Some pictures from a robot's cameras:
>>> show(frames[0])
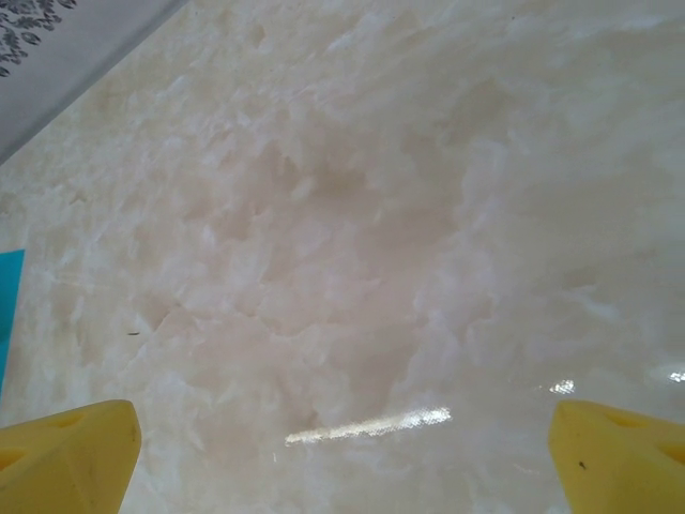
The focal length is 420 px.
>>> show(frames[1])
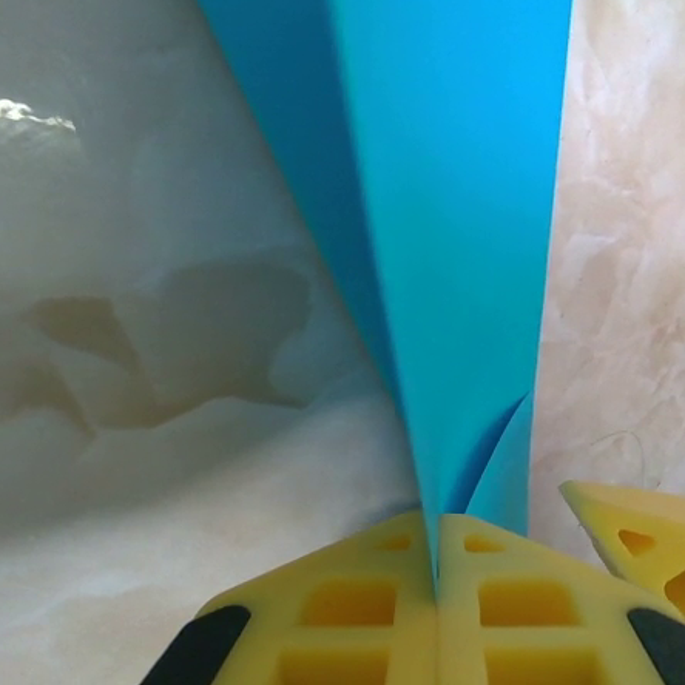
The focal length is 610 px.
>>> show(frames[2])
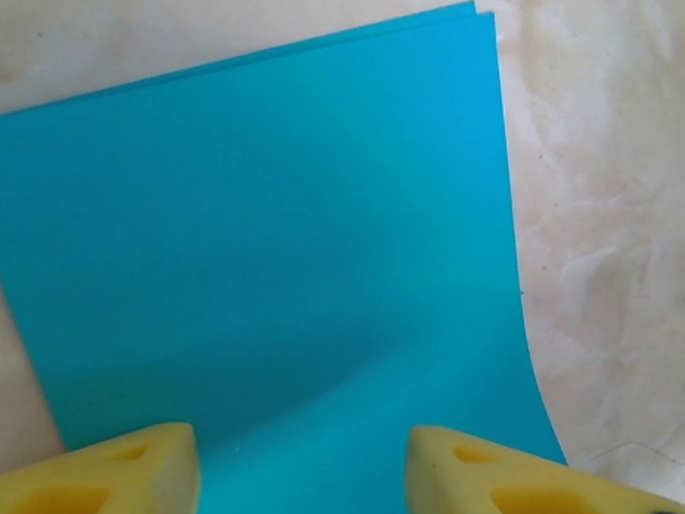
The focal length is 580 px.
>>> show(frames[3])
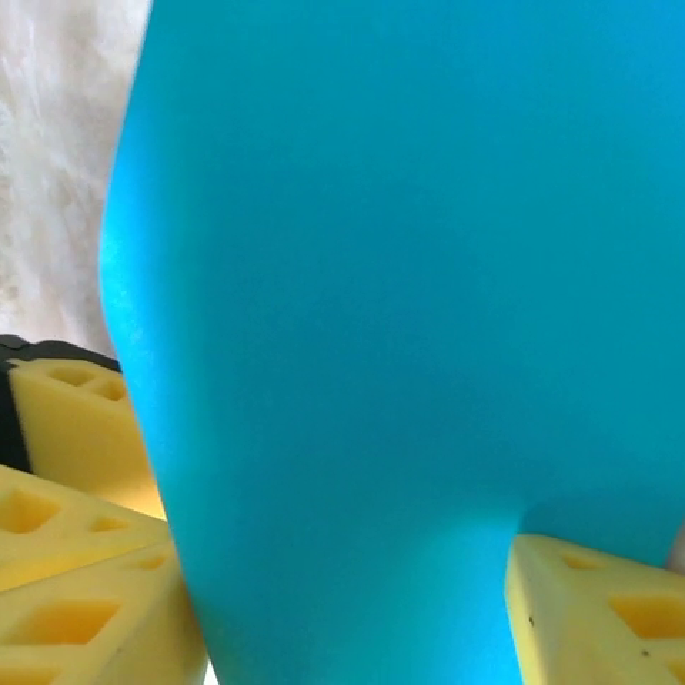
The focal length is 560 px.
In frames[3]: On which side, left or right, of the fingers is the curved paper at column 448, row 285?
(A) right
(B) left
A
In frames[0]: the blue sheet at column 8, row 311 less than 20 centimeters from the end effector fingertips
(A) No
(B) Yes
A
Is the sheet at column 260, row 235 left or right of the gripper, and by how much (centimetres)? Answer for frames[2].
0.7 centimeters left
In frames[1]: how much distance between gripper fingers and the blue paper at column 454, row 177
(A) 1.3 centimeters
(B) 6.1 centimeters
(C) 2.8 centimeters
B
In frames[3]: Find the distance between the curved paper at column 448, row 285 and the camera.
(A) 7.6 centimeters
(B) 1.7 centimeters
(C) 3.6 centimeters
A
